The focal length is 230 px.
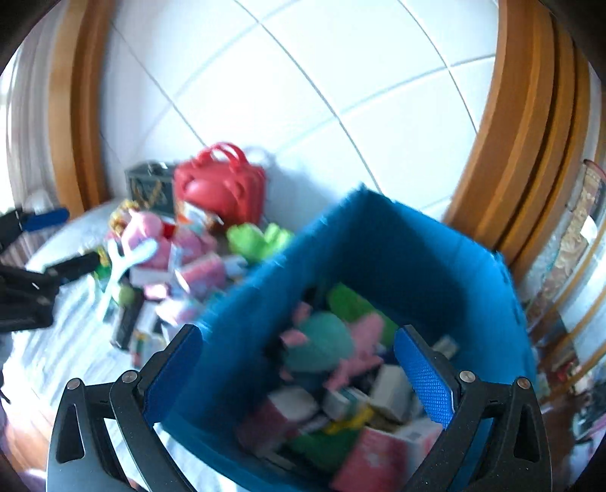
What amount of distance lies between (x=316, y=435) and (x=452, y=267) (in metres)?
0.40

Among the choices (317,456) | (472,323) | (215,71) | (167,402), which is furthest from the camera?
(215,71)

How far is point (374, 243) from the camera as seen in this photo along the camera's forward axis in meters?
0.50

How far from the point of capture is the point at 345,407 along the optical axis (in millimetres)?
281

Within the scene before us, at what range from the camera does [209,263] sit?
0.53 meters

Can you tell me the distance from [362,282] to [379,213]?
0.19m

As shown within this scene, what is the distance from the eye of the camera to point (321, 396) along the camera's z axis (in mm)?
318

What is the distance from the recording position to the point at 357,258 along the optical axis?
545 mm

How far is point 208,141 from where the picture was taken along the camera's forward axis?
2.194 feet

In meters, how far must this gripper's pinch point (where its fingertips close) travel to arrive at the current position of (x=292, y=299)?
0.18

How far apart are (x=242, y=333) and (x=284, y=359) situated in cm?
11.7

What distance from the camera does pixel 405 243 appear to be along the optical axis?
18.12 inches

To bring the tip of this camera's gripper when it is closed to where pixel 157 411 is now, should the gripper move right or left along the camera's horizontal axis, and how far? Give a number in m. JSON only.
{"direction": "left", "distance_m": 0.052}

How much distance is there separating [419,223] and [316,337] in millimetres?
298

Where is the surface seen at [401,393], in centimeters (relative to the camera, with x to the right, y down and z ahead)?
(15.6, 21.1, 29.1)

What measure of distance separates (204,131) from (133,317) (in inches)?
23.43

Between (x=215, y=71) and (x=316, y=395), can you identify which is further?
(x=215, y=71)

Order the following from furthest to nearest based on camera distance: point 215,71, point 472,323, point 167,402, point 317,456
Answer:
point 215,71
point 472,323
point 317,456
point 167,402

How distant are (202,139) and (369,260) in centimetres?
63.9

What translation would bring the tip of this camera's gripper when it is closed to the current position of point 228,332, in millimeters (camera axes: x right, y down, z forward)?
(-68, 33, 73)

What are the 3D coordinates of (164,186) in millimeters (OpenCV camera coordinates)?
(-469, -243, 682)

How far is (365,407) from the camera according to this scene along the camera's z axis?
0.29m

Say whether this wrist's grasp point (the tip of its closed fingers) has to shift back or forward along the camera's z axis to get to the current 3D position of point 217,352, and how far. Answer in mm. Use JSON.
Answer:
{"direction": "forward", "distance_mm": 68}

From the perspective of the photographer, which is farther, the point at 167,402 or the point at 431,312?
the point at 431,312

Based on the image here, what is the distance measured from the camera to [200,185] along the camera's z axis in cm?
62.0

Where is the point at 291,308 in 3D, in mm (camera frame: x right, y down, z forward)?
(-13, 71, 320)

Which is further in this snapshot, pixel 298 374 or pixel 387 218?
pixel 387 218
